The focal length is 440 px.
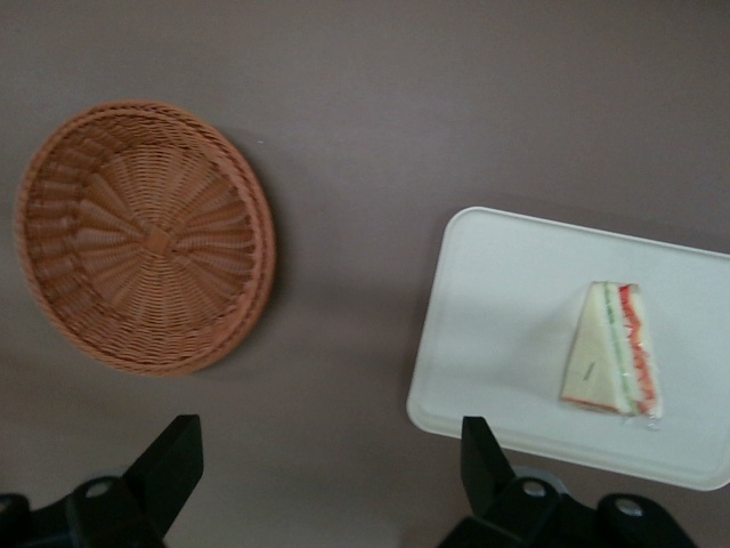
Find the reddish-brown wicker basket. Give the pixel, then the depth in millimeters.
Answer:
(146, 236), 509 millimeters

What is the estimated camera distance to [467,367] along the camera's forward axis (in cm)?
51.1

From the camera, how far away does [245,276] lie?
50.3 centimetres

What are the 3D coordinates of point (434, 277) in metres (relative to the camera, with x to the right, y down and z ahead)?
(0.074, -0.002, 0.500)

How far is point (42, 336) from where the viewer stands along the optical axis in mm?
556

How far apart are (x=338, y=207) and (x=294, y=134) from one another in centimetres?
9.3

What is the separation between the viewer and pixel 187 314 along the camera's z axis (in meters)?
0.518

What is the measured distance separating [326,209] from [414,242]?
105 mm

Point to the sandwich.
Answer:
(616,351)

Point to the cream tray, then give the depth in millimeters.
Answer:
[502, 297], 495 millimeters

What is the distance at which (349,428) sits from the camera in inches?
21.20

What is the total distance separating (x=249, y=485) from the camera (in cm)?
56.4

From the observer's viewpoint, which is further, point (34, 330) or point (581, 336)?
point (34, 330)

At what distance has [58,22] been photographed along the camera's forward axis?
49.3cm

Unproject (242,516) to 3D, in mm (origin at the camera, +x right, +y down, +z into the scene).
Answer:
(-164, 307, 572)

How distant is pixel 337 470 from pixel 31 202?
46.3 cm

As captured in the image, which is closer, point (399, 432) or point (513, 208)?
point (513, 208)

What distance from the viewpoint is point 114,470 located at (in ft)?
1.896

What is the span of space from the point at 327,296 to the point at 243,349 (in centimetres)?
12.4

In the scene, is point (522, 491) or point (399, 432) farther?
point (399, 432)
